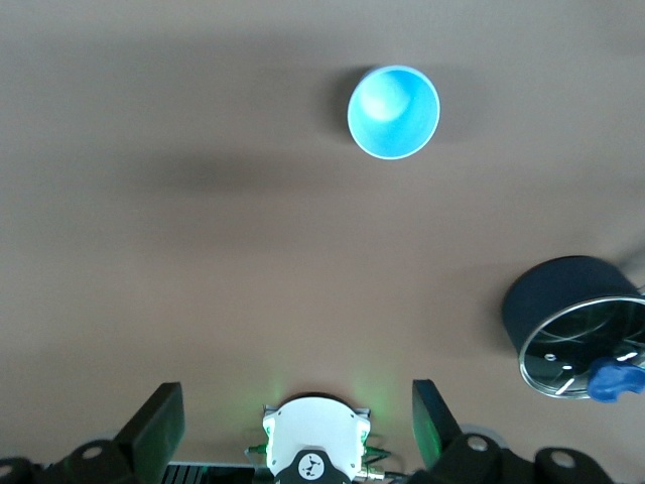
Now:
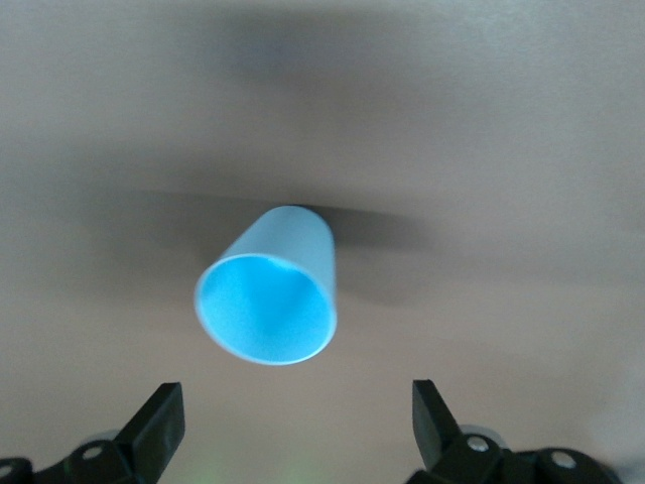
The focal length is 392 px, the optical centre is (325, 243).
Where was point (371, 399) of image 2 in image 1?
[440, 232]
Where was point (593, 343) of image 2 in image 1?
[599, 153]
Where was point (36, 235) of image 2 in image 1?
[189, 121]
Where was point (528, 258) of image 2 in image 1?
[553, 87]
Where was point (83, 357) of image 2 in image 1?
[211, 232]
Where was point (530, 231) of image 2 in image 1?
[554, 65]
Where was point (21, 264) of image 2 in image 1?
[172, 150]
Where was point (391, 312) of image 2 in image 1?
[457, 148]
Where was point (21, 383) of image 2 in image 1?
[155, 268]
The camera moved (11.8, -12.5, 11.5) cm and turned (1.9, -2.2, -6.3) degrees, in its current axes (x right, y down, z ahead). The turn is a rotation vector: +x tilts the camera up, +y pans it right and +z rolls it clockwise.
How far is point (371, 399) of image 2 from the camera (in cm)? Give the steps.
Match in image 1: (440, 232)
Lens distortion: small
With the camera's turn undone = (440, 232) rotated by (-1.9, 2.2, 6.3) degrees = (456, 259)
Shift in y = 259 - 399 = -140 px
Pixels from centre = 259 - 243 = 16 px
Depth = (focal length * move down - pixels from centre * move ahead) / shift = (392 * (-12.5) - 16 * 11.5) / (-140) = (-4900 - 184) / (-140) = -5084 / (-140) = 36.3 cm
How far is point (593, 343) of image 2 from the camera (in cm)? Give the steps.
Match in image 1: (599, 153)
Lens distortion: small
With the camera's turn undone = (599, 153) rotated by (-1.9, 2.2, 6.3) degrees = (628, 196)
Shift in y = 196 - 343 = -147 px
Pixels from centre = 196 - 243 = -47 px
Depth = (focal length * move down - pixels from centre * move ahead) / shift = (392 * (-12.5) - (-47) * 11.5) / (-147) = (-4900 - (-540.5)) / (-147) = -4359.5 / (-147) = 29.7 cm
